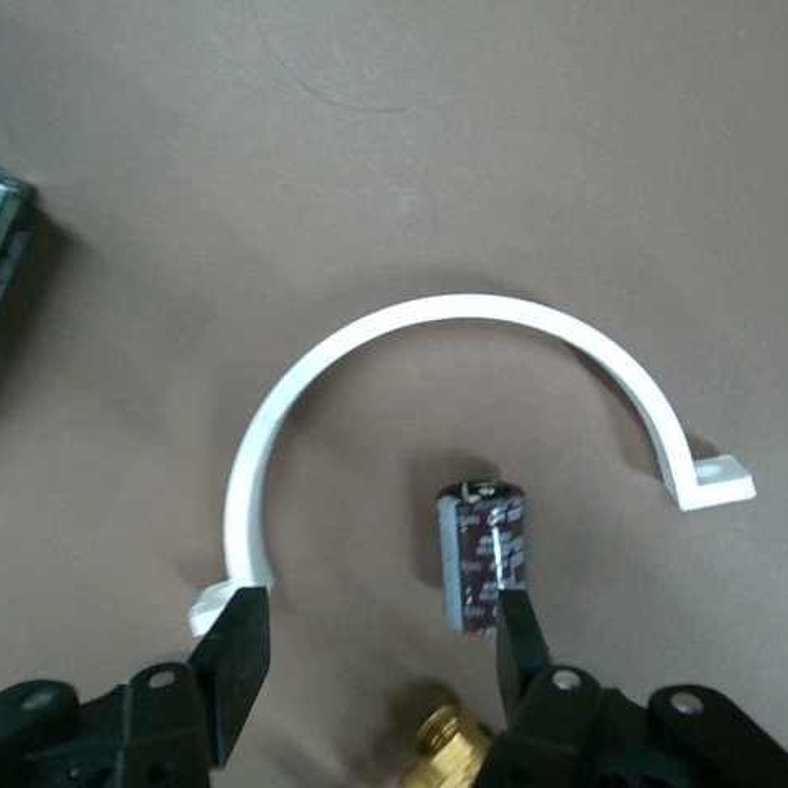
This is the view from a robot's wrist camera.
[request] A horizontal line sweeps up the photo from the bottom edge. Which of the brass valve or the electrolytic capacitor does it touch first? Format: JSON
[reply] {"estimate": "the brass valve"}
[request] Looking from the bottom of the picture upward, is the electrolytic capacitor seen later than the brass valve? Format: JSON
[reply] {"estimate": "yes"}
